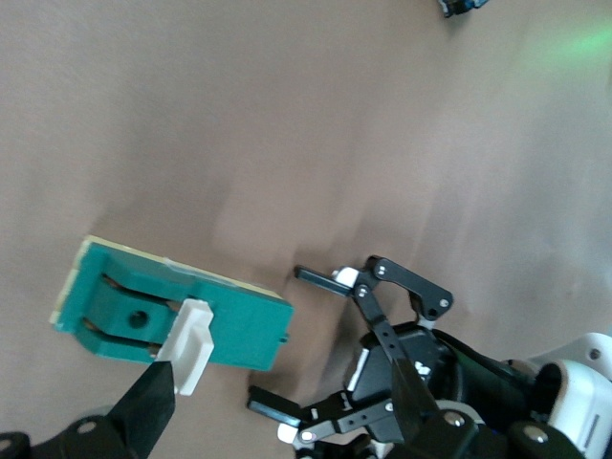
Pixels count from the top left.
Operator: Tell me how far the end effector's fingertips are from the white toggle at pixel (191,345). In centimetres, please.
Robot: 4.1
